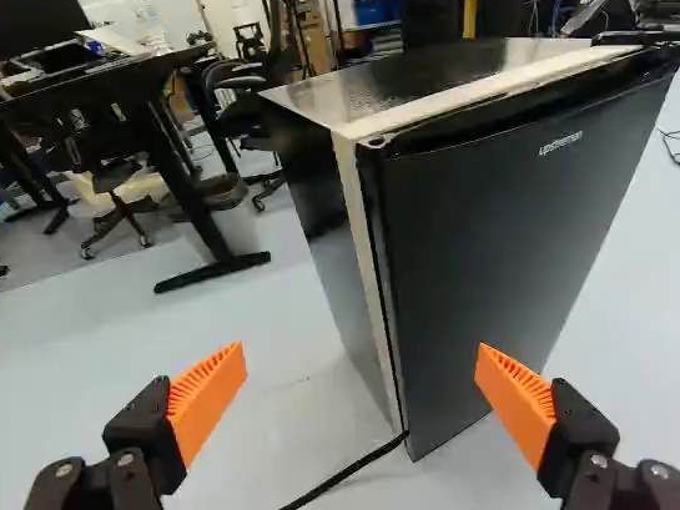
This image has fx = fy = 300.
I need the depth offset of point (x=640, y=180) relative to point (x=567, y=334), please. -> Depth difference is 0.597 m.
Can you measure point (x=640, y=180) to point (x=407, y=264)? -> approx 1.949 m
How far is point (x=343, y=155) from me, looking through this camera? -> About 0.302 m.
Okay, point (x=94, y=299) versus point (x=407, y=264): which one's closer to the camera? -> Point (x=407, y=264) is nearer the lens.
Looking at this photo, is point (x=204, y=316) farther from the camera than point (x=679, y=322)? (yes/no) -> Yes
need distance point (x=567, y=334) to point (x=204, y=316) -> Around 1.388 m, point to point.
